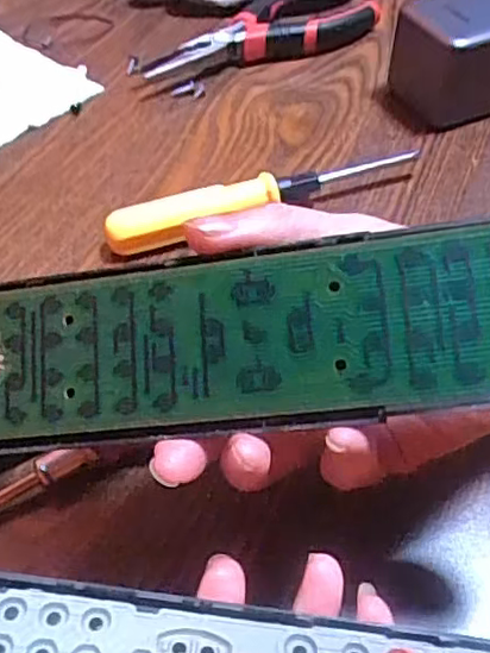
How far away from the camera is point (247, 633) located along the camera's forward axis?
0.588ft

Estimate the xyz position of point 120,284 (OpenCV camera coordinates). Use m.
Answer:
(-0.034, -0.011, 0.198)

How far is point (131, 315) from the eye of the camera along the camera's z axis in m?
0.196

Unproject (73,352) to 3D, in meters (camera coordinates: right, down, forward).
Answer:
(-0.047, 0.007, 0.197)

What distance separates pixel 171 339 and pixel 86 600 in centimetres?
7.1

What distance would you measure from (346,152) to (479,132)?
7.6 cm

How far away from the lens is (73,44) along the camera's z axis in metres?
0.455

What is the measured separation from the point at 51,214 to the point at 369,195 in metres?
0.159

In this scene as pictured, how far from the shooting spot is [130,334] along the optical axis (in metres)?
0.195

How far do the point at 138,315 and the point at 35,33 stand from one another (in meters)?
0.349

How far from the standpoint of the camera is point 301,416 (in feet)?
0.589

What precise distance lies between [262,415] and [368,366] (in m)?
0.029

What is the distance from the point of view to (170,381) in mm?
188

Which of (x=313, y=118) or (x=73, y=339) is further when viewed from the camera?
(x=313, y=118)

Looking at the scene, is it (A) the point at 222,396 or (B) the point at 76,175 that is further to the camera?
(B) the point at 76,175

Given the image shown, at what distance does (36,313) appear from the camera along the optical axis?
20.2 centimetres

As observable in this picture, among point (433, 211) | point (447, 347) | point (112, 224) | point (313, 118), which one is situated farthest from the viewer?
point (313, 118)

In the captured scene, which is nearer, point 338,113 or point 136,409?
point 136,409

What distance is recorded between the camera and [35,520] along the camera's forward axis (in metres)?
0.249

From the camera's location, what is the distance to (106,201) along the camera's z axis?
36.3 cm

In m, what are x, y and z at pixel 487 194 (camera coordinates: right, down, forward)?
(0.122, -0.066, 0.367)

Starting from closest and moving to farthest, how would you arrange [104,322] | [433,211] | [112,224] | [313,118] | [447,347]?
[447,347] < [104,322] < [112,224] < [433,211] < [313,118]

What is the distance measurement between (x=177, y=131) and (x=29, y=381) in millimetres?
241
